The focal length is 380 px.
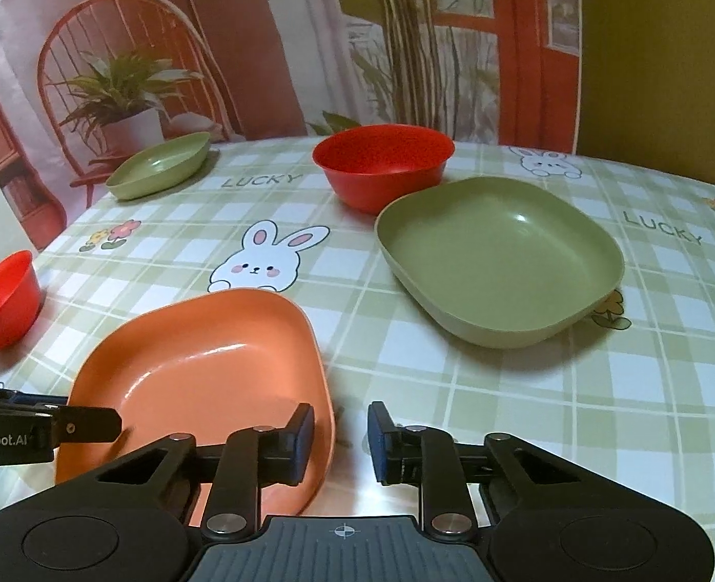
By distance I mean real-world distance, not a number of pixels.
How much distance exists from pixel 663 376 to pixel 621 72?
1.296 ft

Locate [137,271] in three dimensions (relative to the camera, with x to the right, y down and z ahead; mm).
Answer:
(-193, -21, 298)

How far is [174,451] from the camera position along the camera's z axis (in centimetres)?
7.3

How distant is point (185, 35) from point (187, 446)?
586mm

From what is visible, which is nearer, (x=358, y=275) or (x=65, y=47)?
(x=358, y=275)

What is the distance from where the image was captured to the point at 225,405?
170 mm

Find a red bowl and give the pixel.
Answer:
(384,166)

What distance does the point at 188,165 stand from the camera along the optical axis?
16.41 inches

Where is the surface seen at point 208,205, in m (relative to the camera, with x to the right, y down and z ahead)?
(-0.152, -0.091, 0.368)

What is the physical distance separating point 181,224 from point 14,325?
19.4 cm

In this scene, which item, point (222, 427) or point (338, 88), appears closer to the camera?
point (222, 427)

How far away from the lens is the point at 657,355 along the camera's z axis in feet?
0.570

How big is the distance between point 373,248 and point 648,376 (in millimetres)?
202

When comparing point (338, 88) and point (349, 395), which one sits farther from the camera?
point (338, 88)

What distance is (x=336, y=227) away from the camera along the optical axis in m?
0.302

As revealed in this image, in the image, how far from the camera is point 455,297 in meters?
0.225

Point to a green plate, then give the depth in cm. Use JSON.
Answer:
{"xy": [502, 255], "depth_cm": 24.7}

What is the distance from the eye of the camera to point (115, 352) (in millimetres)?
179

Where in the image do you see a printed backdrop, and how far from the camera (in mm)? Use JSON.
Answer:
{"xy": [204, 40], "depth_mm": 439}

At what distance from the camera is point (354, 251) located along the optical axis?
0.904 feet
